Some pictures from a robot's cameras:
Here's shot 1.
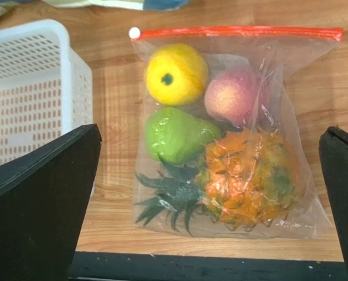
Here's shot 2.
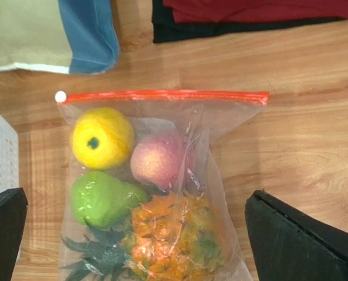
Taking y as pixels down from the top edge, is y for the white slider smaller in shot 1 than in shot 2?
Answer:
yes
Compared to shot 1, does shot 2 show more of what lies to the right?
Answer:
yes
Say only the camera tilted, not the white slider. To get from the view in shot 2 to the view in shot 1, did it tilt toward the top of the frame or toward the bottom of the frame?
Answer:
toward the bottom of the frame
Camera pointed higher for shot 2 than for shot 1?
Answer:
yes
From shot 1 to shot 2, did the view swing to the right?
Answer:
yes
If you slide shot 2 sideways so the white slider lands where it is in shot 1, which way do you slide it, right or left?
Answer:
right
